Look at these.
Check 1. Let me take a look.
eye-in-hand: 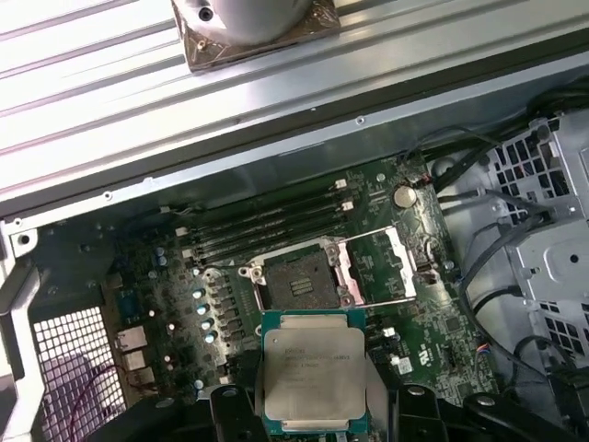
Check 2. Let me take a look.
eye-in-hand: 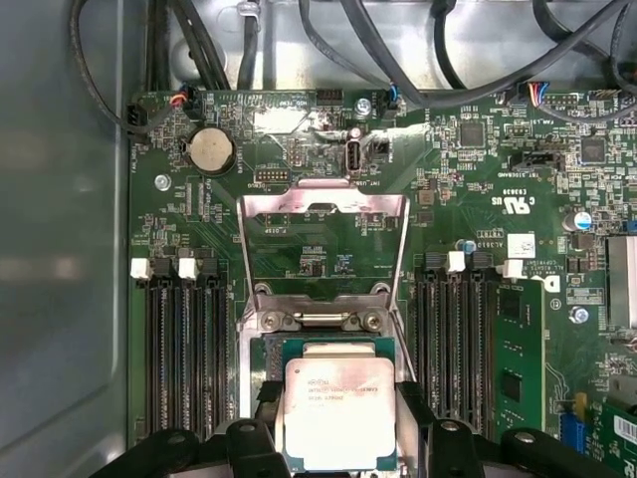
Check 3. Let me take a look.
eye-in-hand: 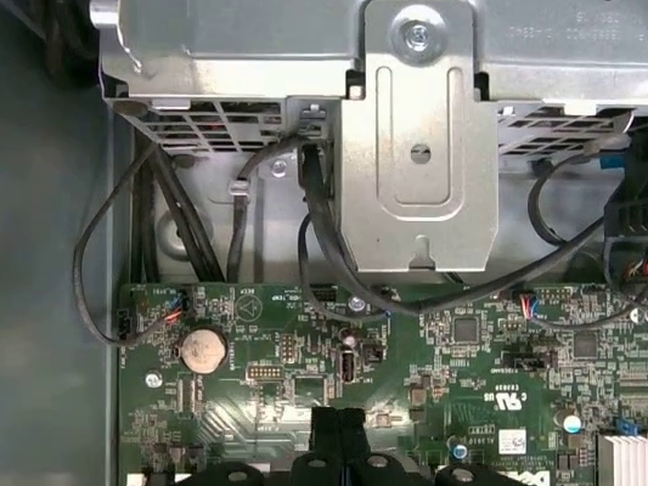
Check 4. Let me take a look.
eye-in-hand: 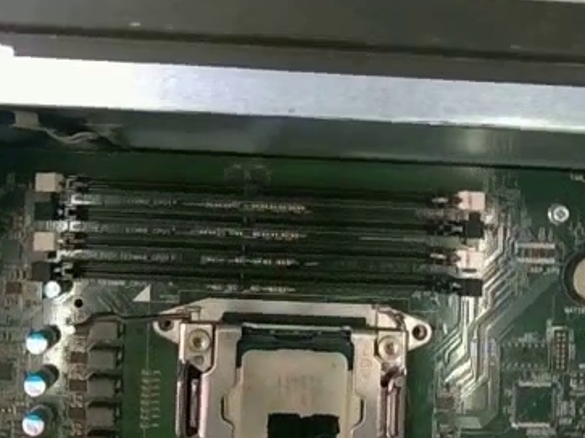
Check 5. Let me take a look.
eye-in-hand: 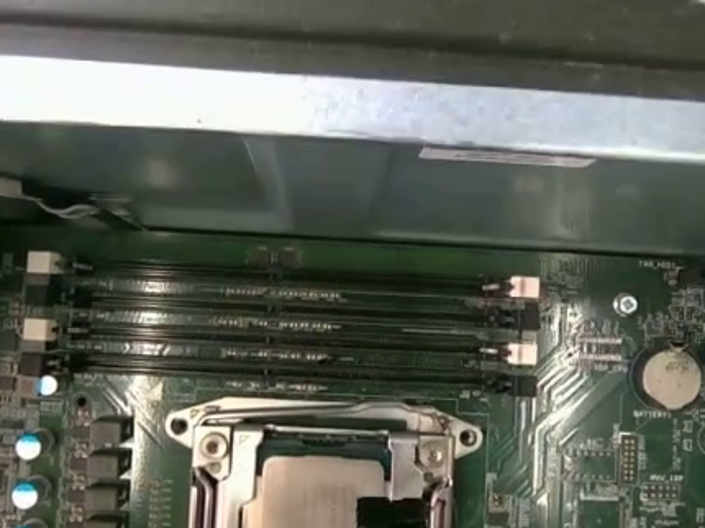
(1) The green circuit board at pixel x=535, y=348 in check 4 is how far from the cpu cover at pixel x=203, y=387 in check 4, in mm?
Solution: 125
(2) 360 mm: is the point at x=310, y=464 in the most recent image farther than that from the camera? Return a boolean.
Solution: False
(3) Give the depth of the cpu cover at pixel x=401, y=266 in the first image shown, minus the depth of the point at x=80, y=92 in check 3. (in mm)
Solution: 140
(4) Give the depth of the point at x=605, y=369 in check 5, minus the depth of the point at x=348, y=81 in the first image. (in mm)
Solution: -147
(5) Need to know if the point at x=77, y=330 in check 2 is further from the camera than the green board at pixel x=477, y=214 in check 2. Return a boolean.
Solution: False
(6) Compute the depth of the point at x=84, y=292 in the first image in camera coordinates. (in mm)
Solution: 270
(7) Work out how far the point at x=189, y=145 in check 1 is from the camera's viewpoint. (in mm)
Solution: 191
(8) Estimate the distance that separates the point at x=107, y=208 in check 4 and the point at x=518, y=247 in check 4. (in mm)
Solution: 154
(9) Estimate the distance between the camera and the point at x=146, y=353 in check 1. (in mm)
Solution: 312
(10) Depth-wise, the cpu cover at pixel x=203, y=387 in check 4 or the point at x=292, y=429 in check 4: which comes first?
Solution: point at x=292, y=429 in check 4
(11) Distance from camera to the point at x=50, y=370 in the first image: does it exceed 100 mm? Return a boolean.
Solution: True
